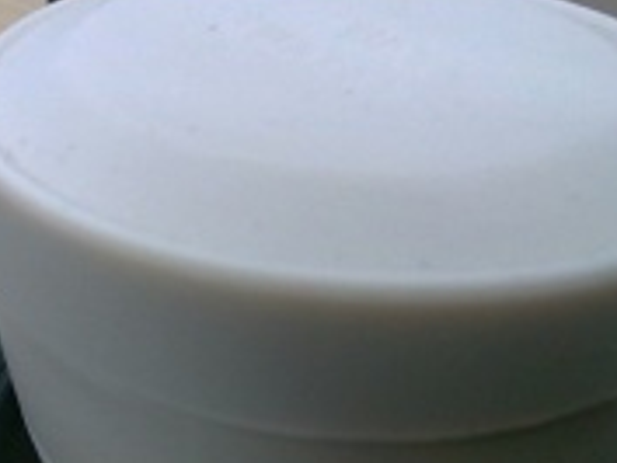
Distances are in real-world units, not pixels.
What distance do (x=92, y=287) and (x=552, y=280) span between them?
0.031 m

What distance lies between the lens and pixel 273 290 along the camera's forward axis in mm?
49

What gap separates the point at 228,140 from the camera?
0.198 ft

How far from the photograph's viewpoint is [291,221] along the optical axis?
0.053 m

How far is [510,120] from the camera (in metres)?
0.067

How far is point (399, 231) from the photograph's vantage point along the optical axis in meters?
0.054

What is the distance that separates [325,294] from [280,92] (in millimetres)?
25

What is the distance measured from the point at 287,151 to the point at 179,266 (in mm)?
16

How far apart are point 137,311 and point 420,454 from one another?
2.3cm

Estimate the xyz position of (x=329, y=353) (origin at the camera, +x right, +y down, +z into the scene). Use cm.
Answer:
(0.1, 0.8, 5.0)

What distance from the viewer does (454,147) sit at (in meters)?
0.063

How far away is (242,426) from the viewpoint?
55 mm

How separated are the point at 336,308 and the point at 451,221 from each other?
0.038 feet

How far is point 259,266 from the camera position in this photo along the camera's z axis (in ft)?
0.161

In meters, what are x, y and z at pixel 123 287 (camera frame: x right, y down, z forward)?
(-0.013, 0.004, 0.051)

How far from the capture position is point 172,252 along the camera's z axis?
0.049 meters

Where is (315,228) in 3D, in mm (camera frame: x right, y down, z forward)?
(0, 0, 53)
